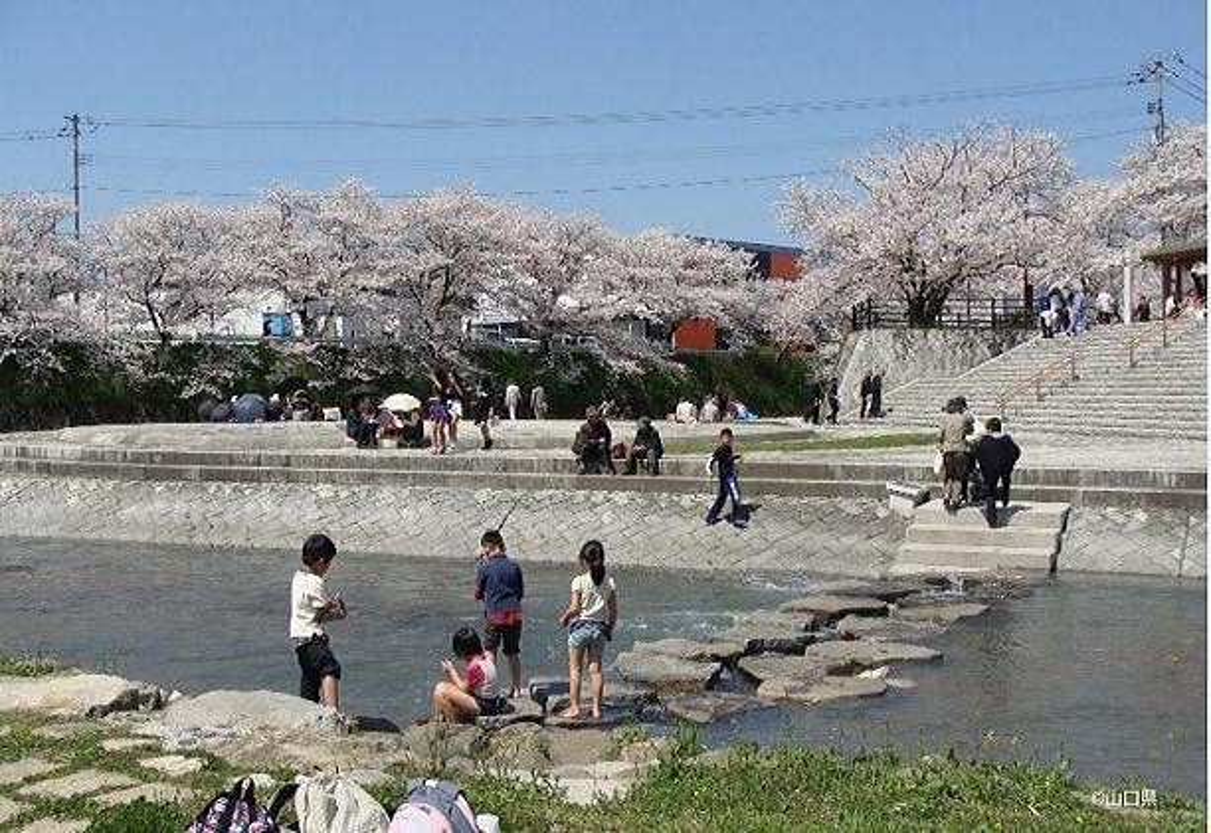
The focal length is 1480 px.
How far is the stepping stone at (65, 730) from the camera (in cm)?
923.4
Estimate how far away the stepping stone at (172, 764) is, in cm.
820.3
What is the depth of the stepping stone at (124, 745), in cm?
870.3
